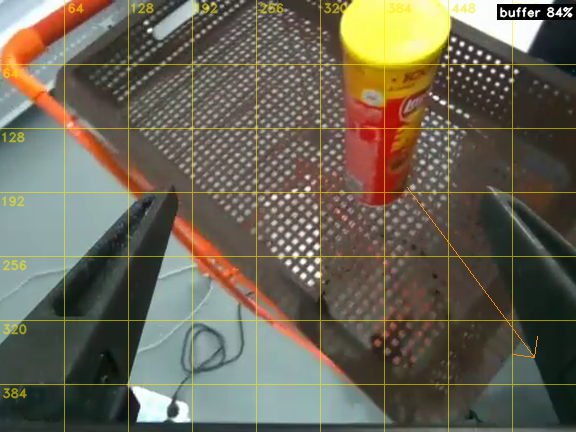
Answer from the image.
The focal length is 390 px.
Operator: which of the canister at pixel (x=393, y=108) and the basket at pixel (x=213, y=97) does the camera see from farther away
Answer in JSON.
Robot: {"answer": "basket"}
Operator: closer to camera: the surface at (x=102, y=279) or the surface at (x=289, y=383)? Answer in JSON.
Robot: {"answer": "surface at (x=102, y=279)"}
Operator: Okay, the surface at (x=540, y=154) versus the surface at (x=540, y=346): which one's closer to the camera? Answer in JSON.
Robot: {"answer": "surface at (x=540, y=346)"}
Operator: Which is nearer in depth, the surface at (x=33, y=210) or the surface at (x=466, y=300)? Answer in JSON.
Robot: {"answer": "surface at (x=466, y=300)"}
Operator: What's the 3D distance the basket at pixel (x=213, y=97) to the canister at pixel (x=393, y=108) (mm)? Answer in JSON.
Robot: {"answer_mm": 293}
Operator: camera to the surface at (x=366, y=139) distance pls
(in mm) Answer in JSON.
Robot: {"answer_mm": 340}
